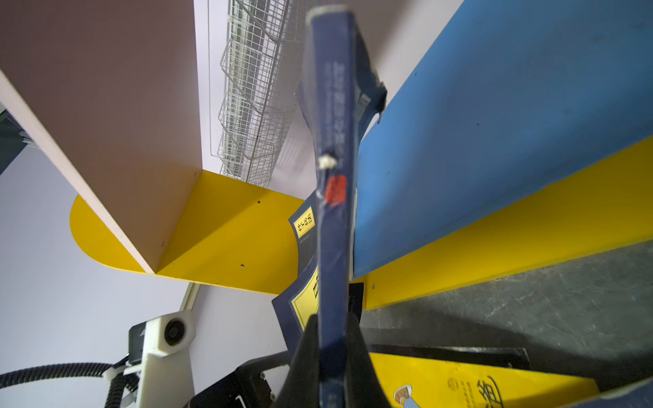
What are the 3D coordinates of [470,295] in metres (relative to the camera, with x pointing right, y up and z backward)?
(0.180, -0.118, -0.292)

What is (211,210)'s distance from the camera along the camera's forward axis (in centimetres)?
43.6

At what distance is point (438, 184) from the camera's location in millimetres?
195

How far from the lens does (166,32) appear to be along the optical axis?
0.694 feet

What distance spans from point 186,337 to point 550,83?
319 millimetres

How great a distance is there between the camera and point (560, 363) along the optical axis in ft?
0.66

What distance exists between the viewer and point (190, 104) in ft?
1.03

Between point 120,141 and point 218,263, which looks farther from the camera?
point 218,263

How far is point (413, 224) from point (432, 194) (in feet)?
0.10

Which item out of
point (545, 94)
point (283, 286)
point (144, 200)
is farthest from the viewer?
point (283, 286)

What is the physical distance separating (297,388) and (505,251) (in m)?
0.29

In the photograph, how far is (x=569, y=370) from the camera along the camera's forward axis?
19.6cm

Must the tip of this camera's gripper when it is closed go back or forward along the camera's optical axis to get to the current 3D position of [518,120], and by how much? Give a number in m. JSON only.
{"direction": "forward", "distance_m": 0.053}

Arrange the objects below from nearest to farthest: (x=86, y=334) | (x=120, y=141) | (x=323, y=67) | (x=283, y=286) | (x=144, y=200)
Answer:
(x=323, y=67), (x=120, y=141), (x=144, y=200), (x=283, y=286), (x=86, y=334)

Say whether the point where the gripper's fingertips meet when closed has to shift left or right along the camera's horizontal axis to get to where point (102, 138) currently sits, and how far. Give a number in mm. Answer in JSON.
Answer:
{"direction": "left", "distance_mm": 164}

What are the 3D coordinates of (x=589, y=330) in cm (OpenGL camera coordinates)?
(21.7, -10.5, -19.1)

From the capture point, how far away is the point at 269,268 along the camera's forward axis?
42.8 cm

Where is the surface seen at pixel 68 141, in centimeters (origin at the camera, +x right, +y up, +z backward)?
(-15.8, 3.1, -13.9)

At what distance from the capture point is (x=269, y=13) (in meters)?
0.38

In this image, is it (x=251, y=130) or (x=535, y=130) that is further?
(x=251, y=130)

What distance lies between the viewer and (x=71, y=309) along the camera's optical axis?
55.5 centimetres

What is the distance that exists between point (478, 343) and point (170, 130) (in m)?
0.43

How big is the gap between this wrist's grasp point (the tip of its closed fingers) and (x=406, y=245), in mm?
141

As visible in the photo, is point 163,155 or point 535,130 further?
point 163,155

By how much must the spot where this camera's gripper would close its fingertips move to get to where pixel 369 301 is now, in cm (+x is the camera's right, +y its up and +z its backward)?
(8.3, -15.0, -37.6)

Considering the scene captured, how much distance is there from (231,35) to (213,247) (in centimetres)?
34.4

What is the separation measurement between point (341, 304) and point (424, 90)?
0.24m
